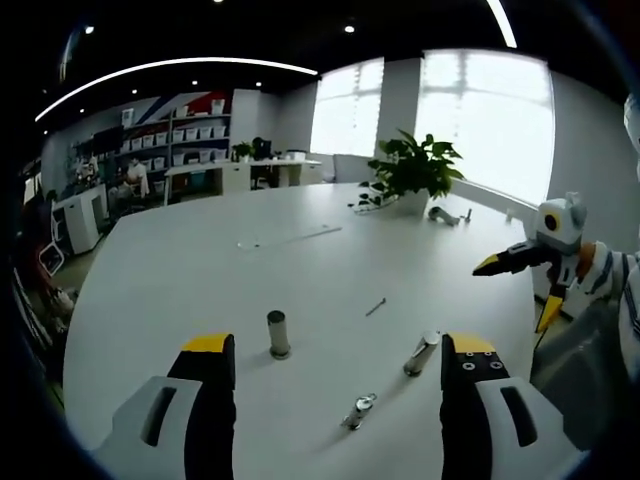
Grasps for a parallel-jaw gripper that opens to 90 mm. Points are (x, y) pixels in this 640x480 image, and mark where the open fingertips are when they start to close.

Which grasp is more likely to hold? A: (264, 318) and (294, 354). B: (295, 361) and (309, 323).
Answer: A

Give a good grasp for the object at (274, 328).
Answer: [[269, 353], [286, 318]]

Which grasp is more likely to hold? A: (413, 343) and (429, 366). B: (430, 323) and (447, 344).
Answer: A

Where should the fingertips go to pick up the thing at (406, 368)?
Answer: [[407, 343], [426, 369]]

